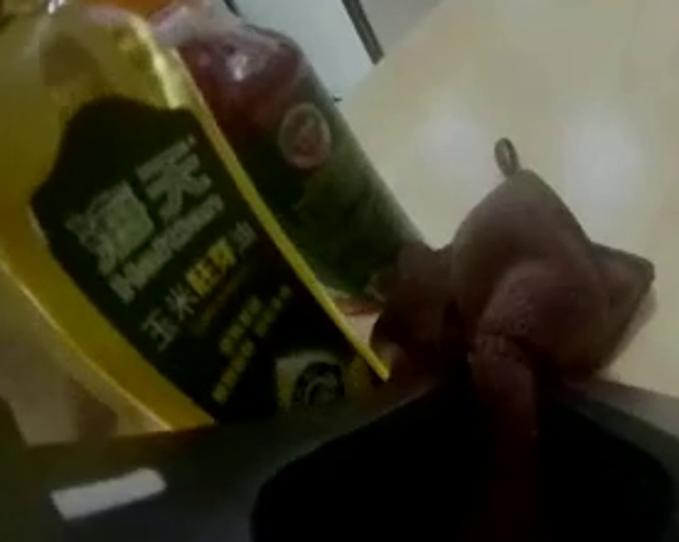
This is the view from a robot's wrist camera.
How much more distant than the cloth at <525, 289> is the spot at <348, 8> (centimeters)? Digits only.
115.3
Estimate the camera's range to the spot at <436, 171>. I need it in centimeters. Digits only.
20.1
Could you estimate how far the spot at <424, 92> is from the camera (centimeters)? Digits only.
25.6
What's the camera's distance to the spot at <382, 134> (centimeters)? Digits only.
25.0
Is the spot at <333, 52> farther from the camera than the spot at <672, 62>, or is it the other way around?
spot at <333, 52>
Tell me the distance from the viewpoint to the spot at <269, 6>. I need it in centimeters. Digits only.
151.4
